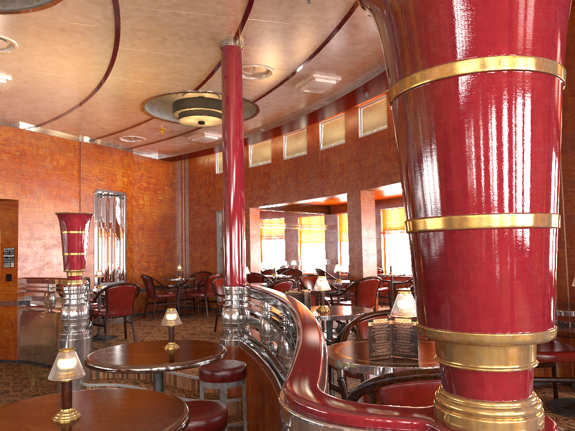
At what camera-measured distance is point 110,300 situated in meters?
6.39

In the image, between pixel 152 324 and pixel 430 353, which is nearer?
pixel 430 353

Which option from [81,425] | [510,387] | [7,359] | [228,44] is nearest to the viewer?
[510,387]

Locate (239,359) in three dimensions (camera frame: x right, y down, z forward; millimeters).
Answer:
(-432, 1234, 4481)

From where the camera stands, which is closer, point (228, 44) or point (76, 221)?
point (228, 44)

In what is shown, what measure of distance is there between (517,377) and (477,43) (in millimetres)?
506

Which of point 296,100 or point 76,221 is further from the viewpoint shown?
point 296,100

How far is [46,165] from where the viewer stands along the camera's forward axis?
316 inches

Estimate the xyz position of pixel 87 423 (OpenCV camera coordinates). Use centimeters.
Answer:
(-71, 72, 177)

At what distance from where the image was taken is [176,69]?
18.1ft

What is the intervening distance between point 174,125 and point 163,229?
3104 millimetres

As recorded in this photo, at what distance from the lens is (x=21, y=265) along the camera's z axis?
7.56m

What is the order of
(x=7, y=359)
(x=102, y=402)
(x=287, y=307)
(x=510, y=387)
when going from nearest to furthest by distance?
1. (x=510, y=387)
2. (x=102, y=402)
3. (x=287, y=307)
4. (x=7, y=359)

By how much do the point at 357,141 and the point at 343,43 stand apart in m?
2.65

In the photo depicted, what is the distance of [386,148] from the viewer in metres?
6.87

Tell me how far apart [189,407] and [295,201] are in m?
6.35

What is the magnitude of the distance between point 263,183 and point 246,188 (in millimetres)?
482

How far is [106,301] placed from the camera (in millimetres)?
6376

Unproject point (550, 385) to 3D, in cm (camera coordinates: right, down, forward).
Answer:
(218, 136, 413)

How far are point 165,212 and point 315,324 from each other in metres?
8.95

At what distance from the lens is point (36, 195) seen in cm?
784

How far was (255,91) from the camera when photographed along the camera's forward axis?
6.30 m

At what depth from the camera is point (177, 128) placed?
26.5ft
